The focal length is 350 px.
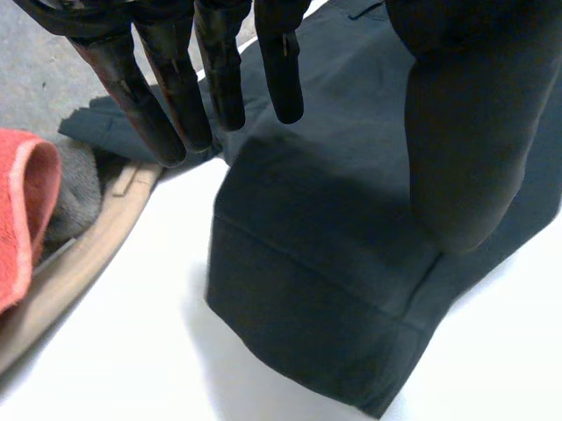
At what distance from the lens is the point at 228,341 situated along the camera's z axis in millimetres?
196

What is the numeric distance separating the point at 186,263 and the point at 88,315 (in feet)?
0.23

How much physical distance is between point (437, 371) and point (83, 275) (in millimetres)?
227

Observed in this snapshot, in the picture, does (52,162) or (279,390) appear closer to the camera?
(279,390)

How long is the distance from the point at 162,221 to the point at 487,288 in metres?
0.23

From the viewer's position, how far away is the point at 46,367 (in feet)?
0.67

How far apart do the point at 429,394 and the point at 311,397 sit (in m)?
0.06

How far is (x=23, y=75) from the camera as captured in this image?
49.7cm

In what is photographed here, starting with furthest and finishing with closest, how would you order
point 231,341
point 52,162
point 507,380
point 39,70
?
point 39,70 → point 52,162 → point 231,341 → point 507,380

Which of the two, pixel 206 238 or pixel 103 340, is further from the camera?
pixel 206 238

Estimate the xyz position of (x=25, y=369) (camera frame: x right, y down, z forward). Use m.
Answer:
(-0.154, 0.094, 0.205)

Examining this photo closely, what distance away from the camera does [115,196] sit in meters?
0.30

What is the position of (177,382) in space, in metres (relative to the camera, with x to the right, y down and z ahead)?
(-0.056, 0.091, 0.184)

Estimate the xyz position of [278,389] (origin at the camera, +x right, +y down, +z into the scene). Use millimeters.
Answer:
(-2, 89, 173)

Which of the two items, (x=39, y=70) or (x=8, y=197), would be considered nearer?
(x=8, y=197)

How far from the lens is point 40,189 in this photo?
24.2 cm

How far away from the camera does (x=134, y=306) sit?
8.79 inches

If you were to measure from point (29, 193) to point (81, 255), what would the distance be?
0.06 metres

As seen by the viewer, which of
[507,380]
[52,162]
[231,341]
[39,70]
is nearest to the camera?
[507,380]

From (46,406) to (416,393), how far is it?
0.20 metres

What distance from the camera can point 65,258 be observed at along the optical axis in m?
0.26

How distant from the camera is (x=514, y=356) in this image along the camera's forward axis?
16.2 cm

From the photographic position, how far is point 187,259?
0.24 m
